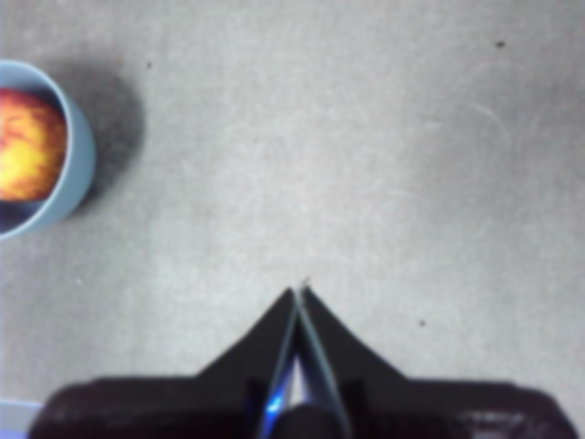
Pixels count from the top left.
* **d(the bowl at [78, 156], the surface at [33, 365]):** 16.6 centimeters
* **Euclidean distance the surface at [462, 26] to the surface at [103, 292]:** 31.1 centimeters
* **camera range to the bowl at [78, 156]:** 26.4 centimeters
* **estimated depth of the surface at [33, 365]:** 30.9 centimeters
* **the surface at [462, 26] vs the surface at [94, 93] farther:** the surface at [94, 93]
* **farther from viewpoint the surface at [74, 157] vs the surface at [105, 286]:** the surface at [105, 286]
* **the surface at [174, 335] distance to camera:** 29.1 centimeters
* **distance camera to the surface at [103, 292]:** 30.4 centimeters
